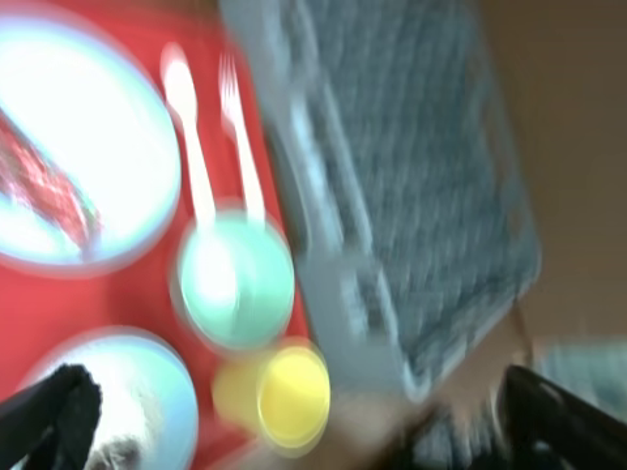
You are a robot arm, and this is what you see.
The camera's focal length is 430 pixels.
Measure how far the surface at column 81, row 264 and the surface at column 558, row 413 are from each other. [cm] Digits only.
=> 32.1
What depth would a depth sensor at the camera report for the surface at column 319, row 137 in cm? Digits only.
=> 43.1
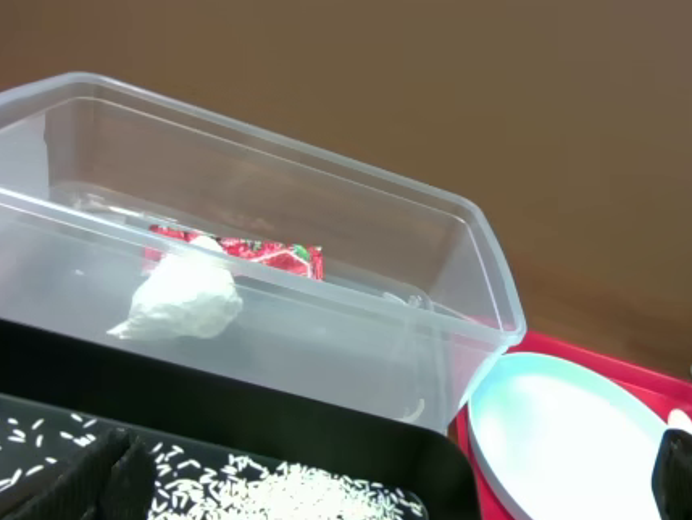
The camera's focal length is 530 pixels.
Measure how far the surface at column 123, row 46 and the surface at column 268, row 205 are from each other. [cm] Digits only.
=> 27.4
What depth would a depth sensor at the camera report for the surface at column 455, row 482 in cm? Digits only.
=> 26.9
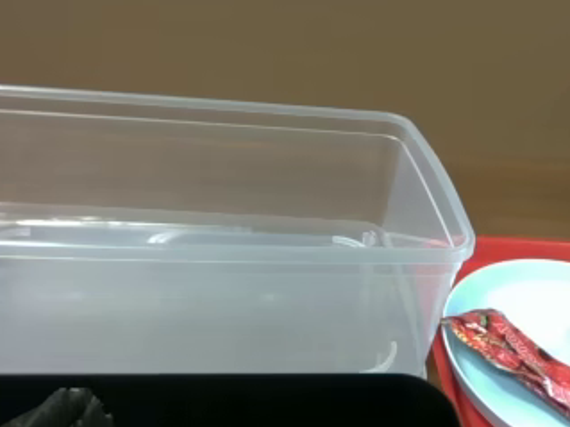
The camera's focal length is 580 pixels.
Measure how far the surface at column 174, row 426 and the surface at column 551, row 236 are from each other. [cm] Digits only.
=> 35.8
What depth would a depth sensor at the camera report for the surface at column 174, row 426 in cm? Digits only.
=> 28.3
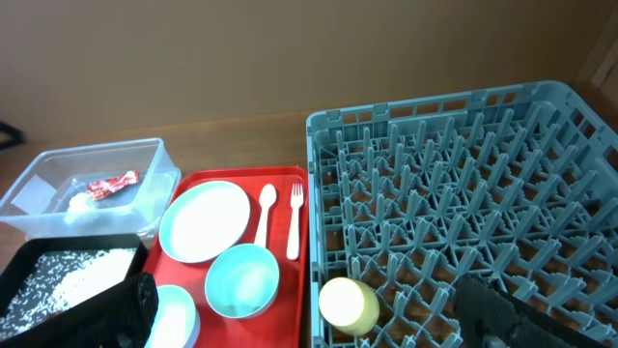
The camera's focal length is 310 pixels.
Measure how far the surface at column 427, row 153 and the surface at column 541, row 288 are from each other. [cm] Digits only.
=> 27.2
What depth would a depth sensor at the camera report for the surface at column 173, row 304 in cm? Digits only.
=> 50.5
